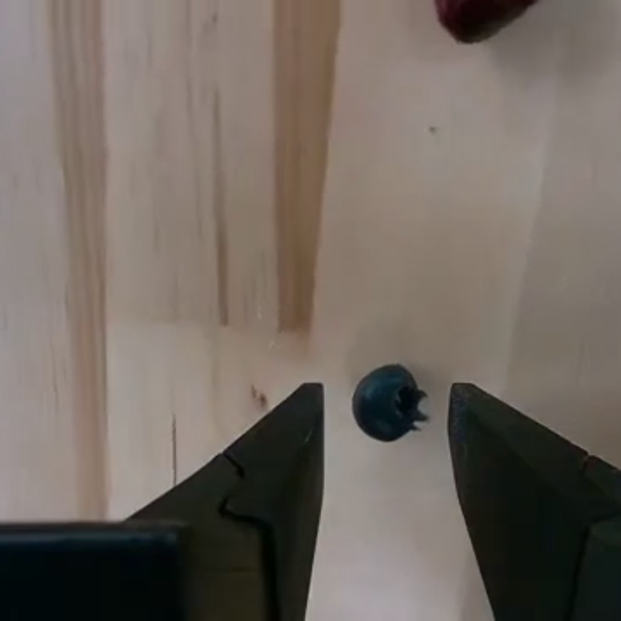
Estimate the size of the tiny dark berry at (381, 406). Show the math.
True size ≈ 1.5 cm
Endpoints: (355, 421), (417, 387)
Apparent size = sqrt((417 - 355)^2 + (421 - 387)^2) = 71 px
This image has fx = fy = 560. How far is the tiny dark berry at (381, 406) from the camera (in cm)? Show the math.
Distance from the camera = focal length * true size / apparent size = 560 * 1.5 / 71 = 11.8 cm
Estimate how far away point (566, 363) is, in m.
0.123
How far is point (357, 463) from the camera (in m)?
0.129
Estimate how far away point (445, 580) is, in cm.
13.9
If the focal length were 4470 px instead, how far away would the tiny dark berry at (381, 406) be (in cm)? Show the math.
Distance from the camera = focal length * true size / apparent size = 4470 * 1.5 / 71 = 94.4 cm
